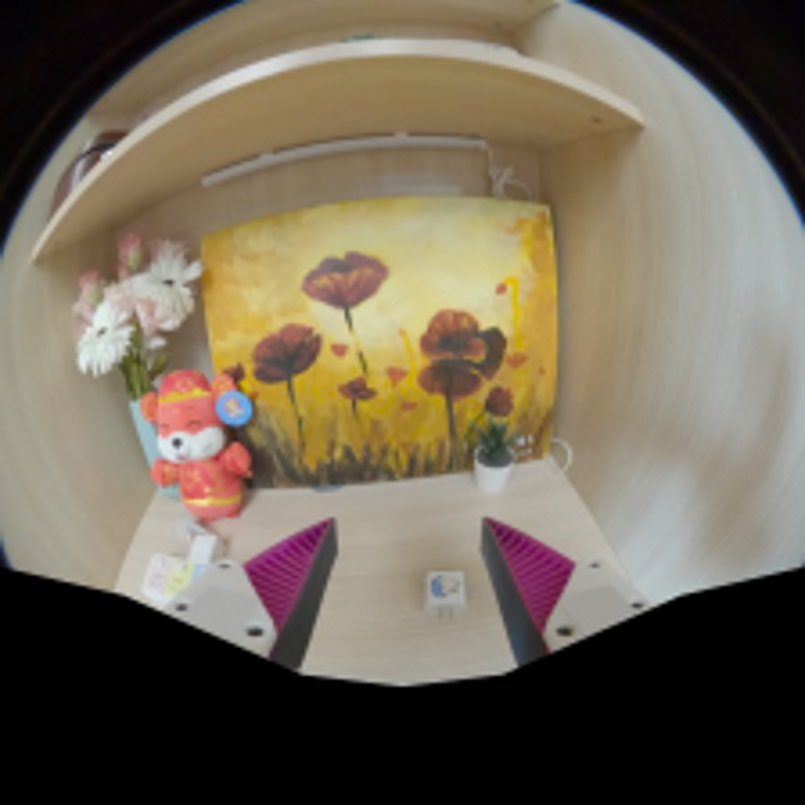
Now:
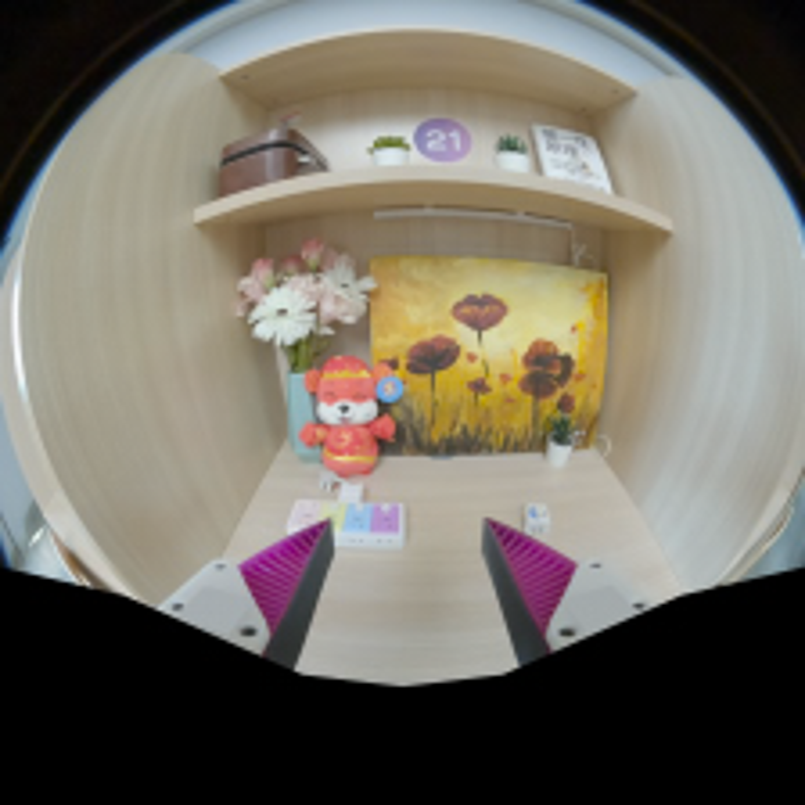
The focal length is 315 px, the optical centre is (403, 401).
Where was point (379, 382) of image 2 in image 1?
[218, 401]
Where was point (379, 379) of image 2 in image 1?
[217, 396]
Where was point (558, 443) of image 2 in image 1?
[489, 463]
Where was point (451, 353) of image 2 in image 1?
[308, 348]
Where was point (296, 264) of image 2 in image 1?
[124, 269]
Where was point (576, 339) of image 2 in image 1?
[507, 304]
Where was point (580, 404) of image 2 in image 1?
[522, 400]
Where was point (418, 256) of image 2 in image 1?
[256, 220]
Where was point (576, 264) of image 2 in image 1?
[499, 195]
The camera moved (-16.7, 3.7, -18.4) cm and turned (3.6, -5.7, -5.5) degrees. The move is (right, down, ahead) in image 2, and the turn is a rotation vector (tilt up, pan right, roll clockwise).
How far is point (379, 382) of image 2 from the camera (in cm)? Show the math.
Match in image 1: (218, 401)
Lens distortion: too large to triangulate
Estimated depth ≈ 58.2 cm
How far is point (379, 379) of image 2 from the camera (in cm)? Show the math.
Match in image 1: (217, 396)
Lens distortion: too large to triangulate
Estimated depth ≈ 58.2 cm
